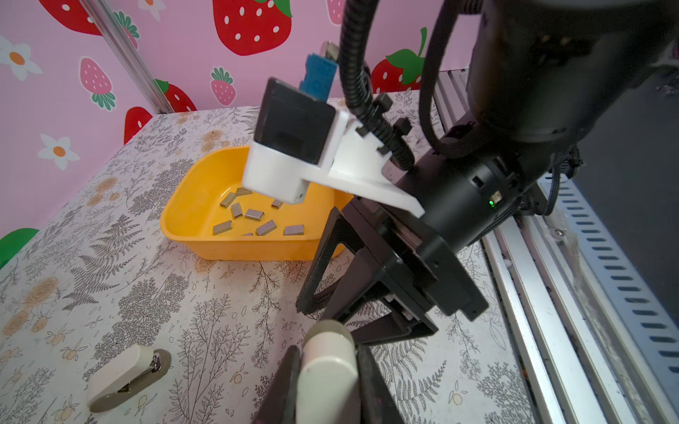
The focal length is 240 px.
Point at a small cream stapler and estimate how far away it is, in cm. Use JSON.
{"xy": [140, 365], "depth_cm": 22.4}
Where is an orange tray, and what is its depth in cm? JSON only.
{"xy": [192, 212], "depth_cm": 33.8}
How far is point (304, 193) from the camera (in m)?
0.113
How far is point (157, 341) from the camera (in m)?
0.271
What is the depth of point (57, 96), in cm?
47.0
